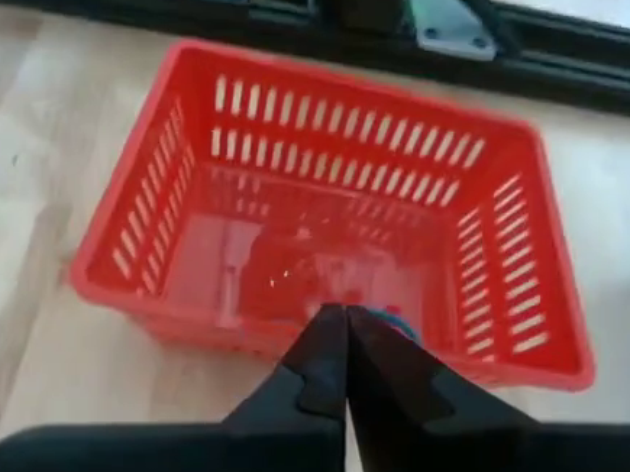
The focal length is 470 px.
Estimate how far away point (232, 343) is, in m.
0.157
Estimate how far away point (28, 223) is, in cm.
18.9
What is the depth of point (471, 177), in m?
0.211
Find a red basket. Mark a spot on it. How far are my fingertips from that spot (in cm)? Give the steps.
Where the fingertips would meet: pixel (344, 324), depth ≈ 10.9 cm
Red basket: pixel (315, 188), depth ≈ 22.3 cm
Ahead = object depth - fingertip depth = 22.3 - 10.9 = 11.4 cm
Right of the fingertips ≈ -0.3 cm
Down from the fingertips ≈ -4.5 cm
Distance = √(ahead² + right² + down²) = √(11.4² + (-0.3)² + (-4.5)²) = 12.3 cm
